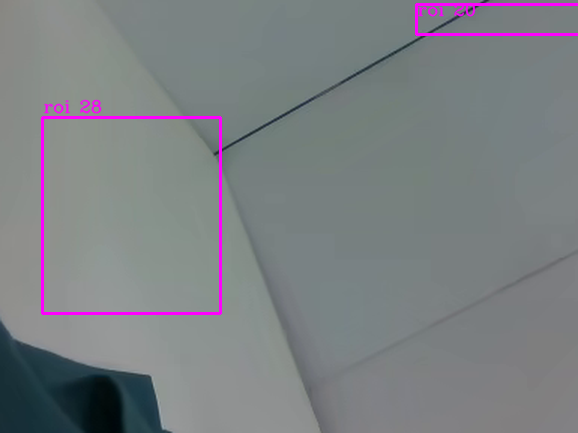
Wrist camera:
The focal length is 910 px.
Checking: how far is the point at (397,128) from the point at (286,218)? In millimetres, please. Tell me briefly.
Just about 182 millimetres.
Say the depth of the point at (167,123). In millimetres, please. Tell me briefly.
The point at (167,123) sits about 1054 millimetres away.
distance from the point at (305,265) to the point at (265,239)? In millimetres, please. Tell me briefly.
Best guess: 73 millimetres.
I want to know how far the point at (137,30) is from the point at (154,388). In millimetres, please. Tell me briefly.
598 millimetres or so.
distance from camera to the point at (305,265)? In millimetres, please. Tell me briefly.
Roughly 1128 millimetres.
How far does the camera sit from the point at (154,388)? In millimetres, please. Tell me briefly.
570 millimetres or so.
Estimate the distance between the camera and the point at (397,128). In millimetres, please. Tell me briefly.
Its depth is about 1169 millimetres.
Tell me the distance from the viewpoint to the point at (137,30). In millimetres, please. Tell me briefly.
About 1061 millimetres from the camera.
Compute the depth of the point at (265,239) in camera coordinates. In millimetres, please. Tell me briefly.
Roughly 1171 millimetres from the viewpoint.
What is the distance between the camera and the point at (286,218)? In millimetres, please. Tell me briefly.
The camera is 1175 millimetres from the point at (286,218).
